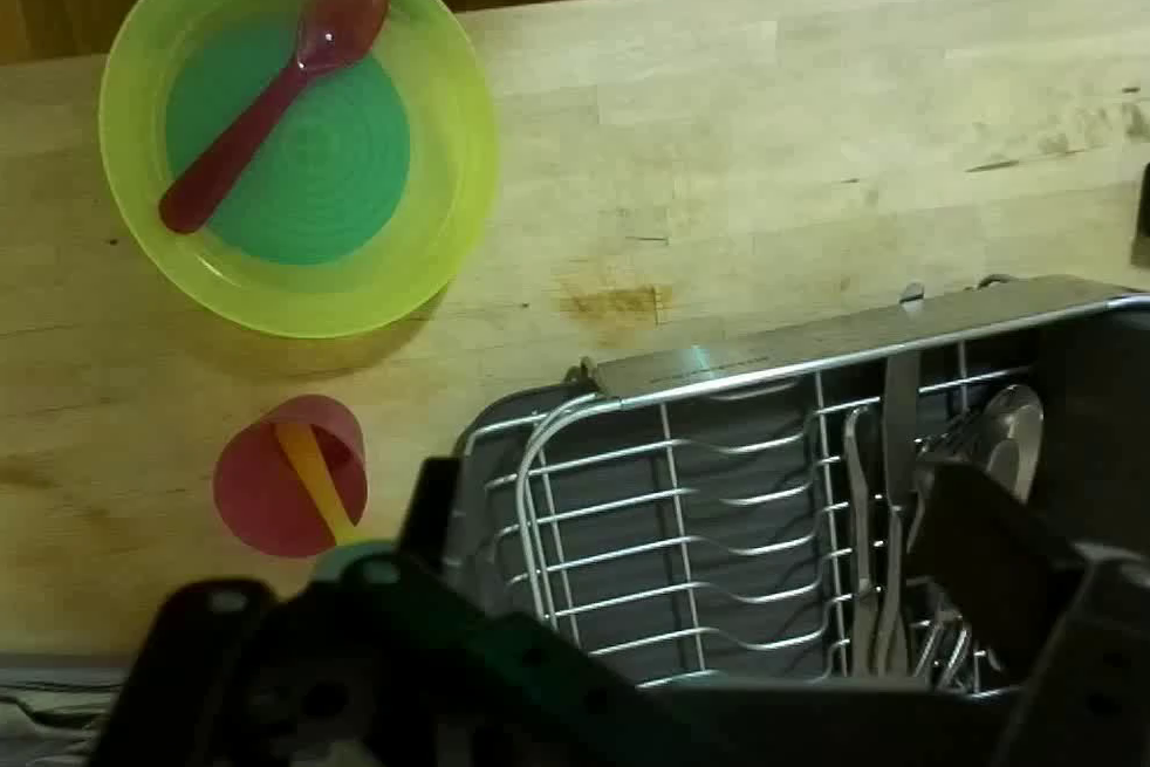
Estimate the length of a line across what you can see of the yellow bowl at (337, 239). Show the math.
Physical size ≈ 18.5 cm
Opposite edges: (102, 155), (495, 155)
Size in pixels = 495 − 102 = 393 px
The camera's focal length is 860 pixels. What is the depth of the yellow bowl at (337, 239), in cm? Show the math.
Distance from the camera = focal length × physical size ÷ size in pixels = 860 × 18.5 ÷ 393 = 40.5 cm
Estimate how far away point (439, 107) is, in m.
0.428
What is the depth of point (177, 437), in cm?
50.9
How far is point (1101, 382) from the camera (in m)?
0.448
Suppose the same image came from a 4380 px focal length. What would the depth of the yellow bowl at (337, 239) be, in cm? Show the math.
Distance from the camera = focal length × physical size ÷ size in pixels = 4380 × 18.5 ÷ 393 = 206.2 cm
